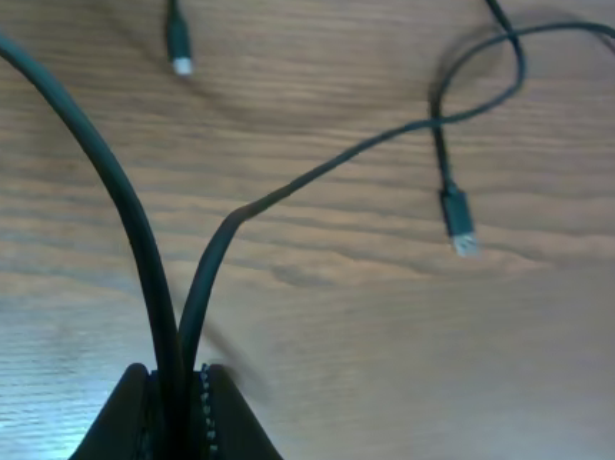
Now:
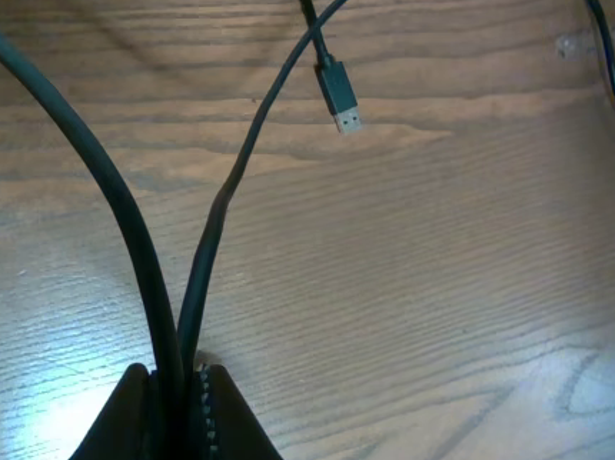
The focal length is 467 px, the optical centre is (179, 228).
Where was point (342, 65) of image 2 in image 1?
[464, 193]
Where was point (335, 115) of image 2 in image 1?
[452, 236]
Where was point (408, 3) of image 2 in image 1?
[525, 145]
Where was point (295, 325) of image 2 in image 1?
[398, 427]
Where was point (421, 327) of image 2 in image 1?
[515, 449]
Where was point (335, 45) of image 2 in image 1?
[459, 175]
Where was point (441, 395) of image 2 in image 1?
out of view
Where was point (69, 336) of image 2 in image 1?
hidden
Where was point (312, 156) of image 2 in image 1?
[429, 271]
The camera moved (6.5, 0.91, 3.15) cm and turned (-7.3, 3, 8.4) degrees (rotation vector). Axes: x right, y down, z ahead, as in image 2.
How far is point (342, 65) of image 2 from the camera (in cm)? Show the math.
Same point in image 1: (464, 193)
Lens distortion: small
With the camera's turn undone = (464, 193) rotated by (7.3, -3, -8.4) degrees = (425, 95)
Parallax in x = 425 − 342 = 83 px
Pixels from centre = 425 − 179 = 246 px
Depth = (focal length × move right − pixels from centre × move ahead) / parallax = (467 × 6.5 − 246 × 3.15) / 83 = (3035.5 − 774.9) / 83 = 2260.6 / 83 = 27.2 cm
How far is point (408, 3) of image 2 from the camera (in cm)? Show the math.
Same point in image 1: (525, 145)
Lens distortion: small
With the camera's turn undone = (525, 145) rotated by (7.3, -3, -8.4) degrees = (481, 38)
Parallax in x = 481 − 408 = 73 px
Pixels from centre = 481 − 179 = 302 px
Depth = (focal length × move right − pixels from centre × move ahead) / parallax = (467 × 6.5 − 302 × 3.15) / 73 = (3035.5 − 951.3) / 73 = 2084.2 / 73 = 28.6 cm
